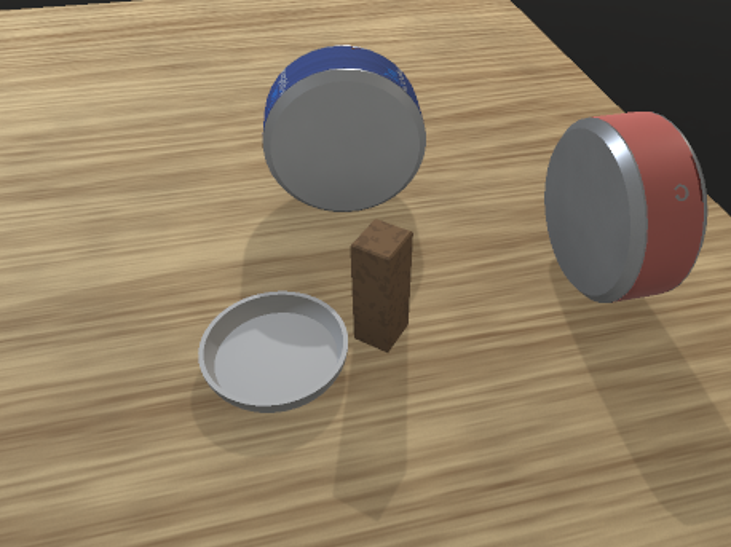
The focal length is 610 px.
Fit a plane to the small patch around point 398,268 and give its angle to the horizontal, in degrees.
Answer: around 90°
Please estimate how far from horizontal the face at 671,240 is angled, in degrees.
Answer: around 71°
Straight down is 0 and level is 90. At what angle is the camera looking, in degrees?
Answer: around 47°
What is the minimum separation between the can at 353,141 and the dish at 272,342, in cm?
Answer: around 6.9 centimeters
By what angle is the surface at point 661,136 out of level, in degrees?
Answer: around 9°
